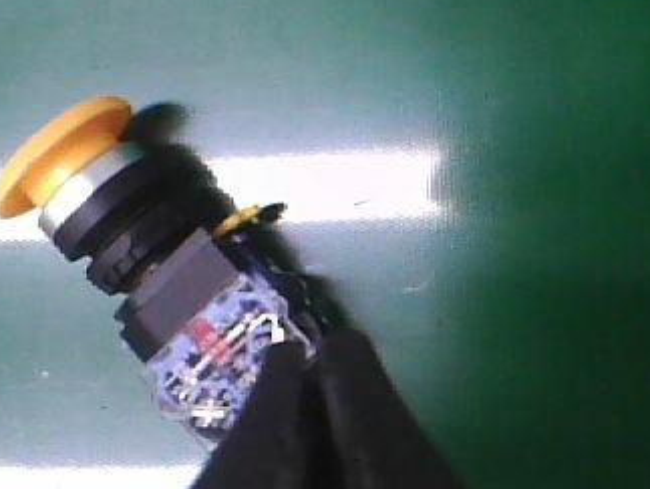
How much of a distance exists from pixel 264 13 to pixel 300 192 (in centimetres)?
4.3

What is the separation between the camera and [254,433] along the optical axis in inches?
3.56

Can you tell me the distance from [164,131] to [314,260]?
48 millimetres

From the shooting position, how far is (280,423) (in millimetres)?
92

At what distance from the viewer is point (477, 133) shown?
0.225m

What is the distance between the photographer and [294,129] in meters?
0.232

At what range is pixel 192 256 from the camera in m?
0.219

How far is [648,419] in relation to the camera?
22.3 cm

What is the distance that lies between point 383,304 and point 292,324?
0.024 m

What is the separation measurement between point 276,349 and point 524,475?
13.5 cm

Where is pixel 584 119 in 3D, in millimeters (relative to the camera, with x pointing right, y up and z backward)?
(58, 28, -221)

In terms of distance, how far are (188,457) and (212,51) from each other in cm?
9.7

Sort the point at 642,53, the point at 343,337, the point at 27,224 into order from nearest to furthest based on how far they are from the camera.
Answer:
the point at 343,337
the point at 642,53
the point at 27,224

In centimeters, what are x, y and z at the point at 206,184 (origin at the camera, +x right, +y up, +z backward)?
(-2.8, 1.4, -23.6)

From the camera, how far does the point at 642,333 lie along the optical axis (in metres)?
0.222

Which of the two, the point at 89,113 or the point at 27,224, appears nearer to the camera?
the point at 89,113

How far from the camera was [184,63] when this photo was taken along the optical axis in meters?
0.235

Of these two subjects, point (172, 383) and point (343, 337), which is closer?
point (343, 337)

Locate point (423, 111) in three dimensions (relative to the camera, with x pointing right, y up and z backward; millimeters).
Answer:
(23, 31, -227)

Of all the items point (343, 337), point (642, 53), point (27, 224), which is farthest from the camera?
point (27, 224)

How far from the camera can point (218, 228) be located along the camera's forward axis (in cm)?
22.6

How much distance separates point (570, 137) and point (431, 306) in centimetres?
5.0

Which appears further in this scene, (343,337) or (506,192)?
(506,192)
